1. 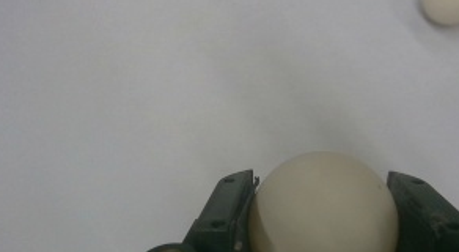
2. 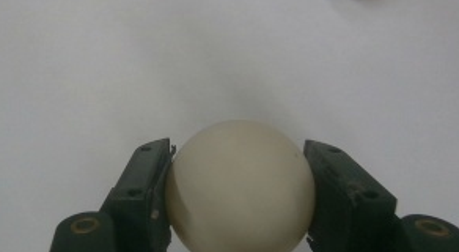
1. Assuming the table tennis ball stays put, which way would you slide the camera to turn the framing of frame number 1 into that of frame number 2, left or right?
right
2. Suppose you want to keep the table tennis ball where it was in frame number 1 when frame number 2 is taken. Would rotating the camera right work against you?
yes
